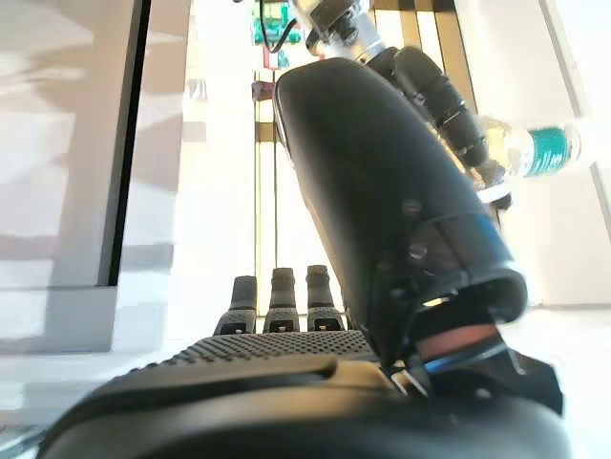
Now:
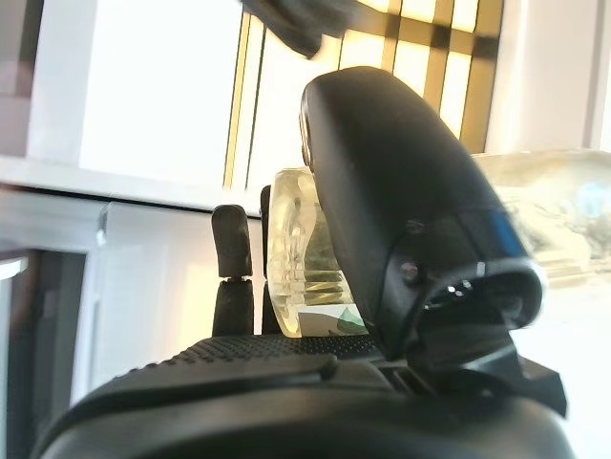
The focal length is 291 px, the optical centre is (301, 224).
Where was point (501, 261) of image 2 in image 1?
on the gripper
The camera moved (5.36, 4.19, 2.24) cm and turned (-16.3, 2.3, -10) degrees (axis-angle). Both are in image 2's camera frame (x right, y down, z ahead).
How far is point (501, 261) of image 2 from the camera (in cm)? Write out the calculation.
In image 1: it moves with the camera, so can't triangulate
Estimated depth ≈ 4.7 cm
